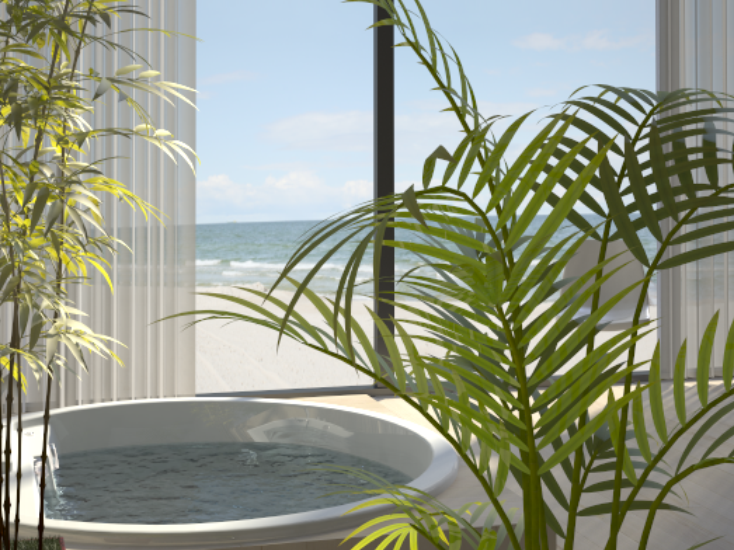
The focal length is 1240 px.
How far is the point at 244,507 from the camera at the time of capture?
3.70m

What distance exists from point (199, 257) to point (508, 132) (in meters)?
14.4

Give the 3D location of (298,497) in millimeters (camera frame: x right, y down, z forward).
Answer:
(-207, 657, 3809)

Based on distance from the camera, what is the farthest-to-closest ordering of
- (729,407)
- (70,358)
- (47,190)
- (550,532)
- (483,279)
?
(70,358), (550,532), (47,190), (729,407), (483,279)

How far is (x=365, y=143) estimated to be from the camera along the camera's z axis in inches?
619

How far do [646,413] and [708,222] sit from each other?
3.41 ft

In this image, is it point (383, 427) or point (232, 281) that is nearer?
point (383, 427)

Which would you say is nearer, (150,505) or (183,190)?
(150,505)

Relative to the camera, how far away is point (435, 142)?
15800 mm

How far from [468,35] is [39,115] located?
13766 mm

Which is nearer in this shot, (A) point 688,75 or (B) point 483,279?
(B) point 483,279

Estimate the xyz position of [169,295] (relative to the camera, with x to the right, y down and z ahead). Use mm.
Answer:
(-793, 80, 4999)

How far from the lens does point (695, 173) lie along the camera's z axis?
5602 millimetres

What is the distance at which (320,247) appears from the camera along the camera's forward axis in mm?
15766

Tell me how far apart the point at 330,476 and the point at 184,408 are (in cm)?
72

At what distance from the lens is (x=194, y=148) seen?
4.93 m

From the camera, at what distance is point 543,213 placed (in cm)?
1596

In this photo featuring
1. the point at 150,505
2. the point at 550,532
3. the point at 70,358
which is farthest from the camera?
the point at 70,358

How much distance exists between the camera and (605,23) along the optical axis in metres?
15.7

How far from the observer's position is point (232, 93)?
15.4 meters

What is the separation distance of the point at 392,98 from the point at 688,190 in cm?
375

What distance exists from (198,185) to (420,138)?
9.43 feet

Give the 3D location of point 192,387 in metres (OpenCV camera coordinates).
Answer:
(-0.70, 0.45, 5.03)
